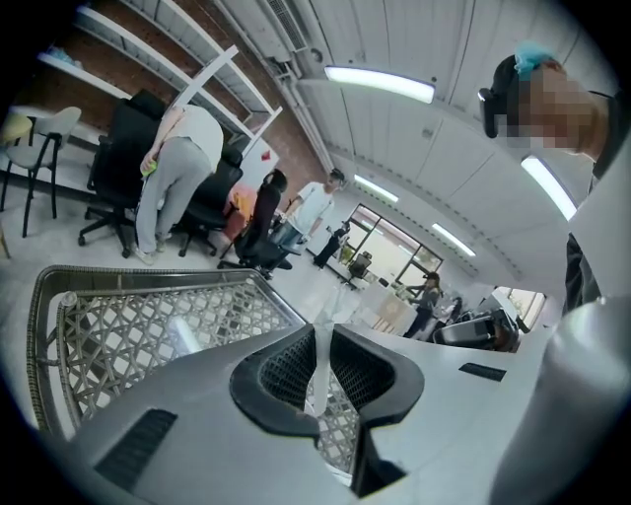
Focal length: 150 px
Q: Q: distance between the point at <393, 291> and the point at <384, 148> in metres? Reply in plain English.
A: That's roughly 2.51 m.
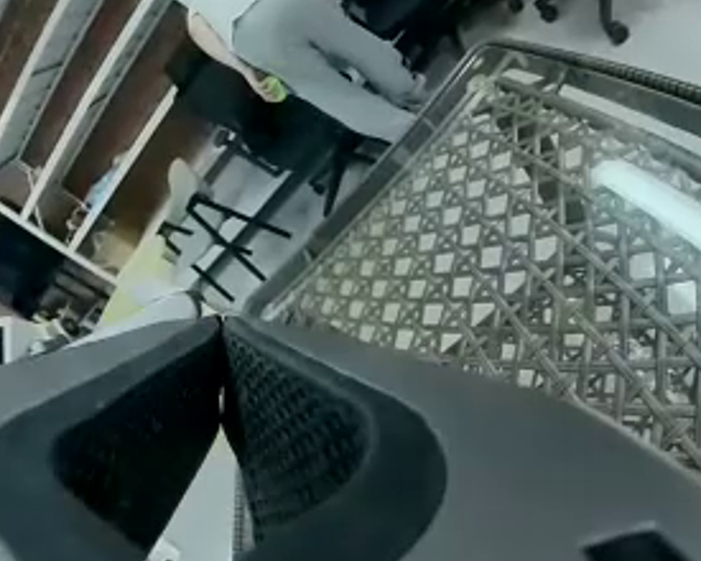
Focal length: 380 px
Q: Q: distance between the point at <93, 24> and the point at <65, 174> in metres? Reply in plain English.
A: That's roughly 1.23 m.
